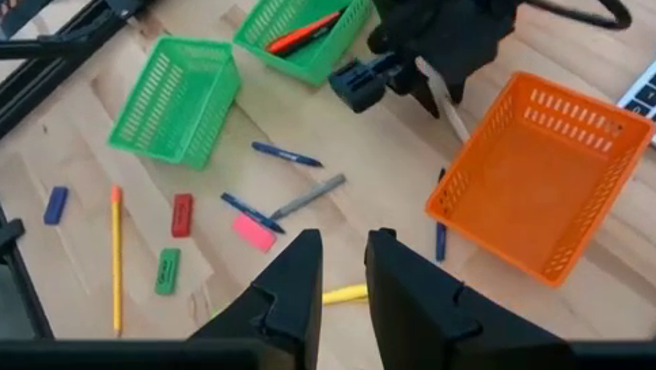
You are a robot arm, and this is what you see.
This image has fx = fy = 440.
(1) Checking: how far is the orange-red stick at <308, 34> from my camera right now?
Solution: 52.2 cm
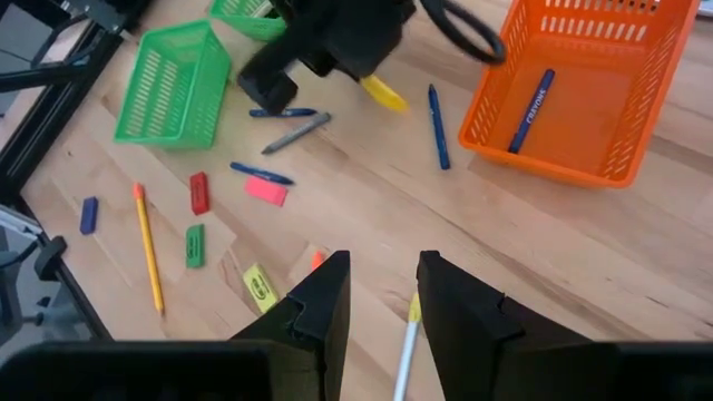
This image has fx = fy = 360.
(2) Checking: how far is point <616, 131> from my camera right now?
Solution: 27.8 cm
